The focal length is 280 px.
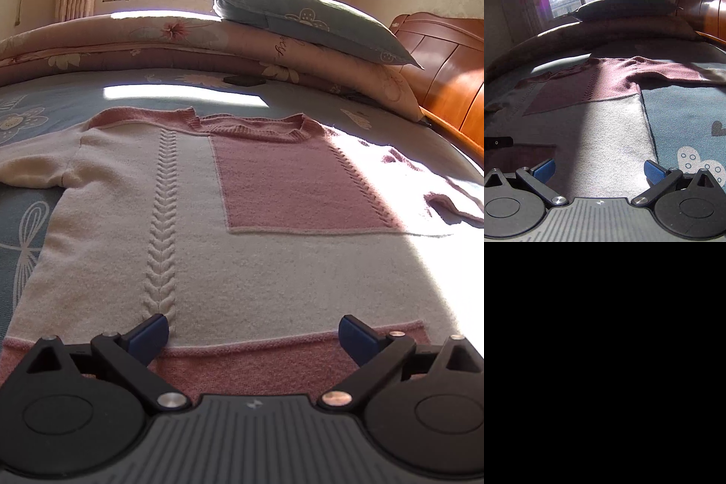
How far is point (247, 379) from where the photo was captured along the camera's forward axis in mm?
137

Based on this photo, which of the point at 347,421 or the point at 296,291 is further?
the point at 296,291

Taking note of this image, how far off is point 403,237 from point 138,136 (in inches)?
12.76

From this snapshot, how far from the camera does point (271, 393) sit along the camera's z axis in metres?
0.133

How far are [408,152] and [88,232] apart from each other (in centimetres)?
60.0

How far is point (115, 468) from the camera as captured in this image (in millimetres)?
34

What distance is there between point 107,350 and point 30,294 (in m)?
0.107

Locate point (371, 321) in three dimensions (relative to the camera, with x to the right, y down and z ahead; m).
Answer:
(0.089, 0.055, 0.175)

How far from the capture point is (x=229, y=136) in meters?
0.360

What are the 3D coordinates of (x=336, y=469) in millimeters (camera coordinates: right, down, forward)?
(16, 39, 35)

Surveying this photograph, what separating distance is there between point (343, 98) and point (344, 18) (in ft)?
0.939

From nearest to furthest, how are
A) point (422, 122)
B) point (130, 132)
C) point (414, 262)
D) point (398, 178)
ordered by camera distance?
point (414, 262)
point (130, 132)
point (398, 178)
point (422, 122)

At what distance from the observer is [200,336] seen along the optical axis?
15.2 centimetres

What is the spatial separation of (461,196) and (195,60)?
781 mm

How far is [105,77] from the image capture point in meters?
0.591

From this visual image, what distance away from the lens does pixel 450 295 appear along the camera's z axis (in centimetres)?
20.8

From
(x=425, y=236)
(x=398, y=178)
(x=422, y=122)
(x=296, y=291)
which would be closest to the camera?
(x=296, y=291)

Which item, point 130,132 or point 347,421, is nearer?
point 347,421

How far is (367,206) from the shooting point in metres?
0.287

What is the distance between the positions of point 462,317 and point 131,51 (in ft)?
3.197

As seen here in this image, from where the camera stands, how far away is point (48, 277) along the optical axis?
0.153m

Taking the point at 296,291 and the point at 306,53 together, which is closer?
the point at 296,291

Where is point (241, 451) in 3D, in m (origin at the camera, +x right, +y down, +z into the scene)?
(-0.001, 0.038, 0.041)
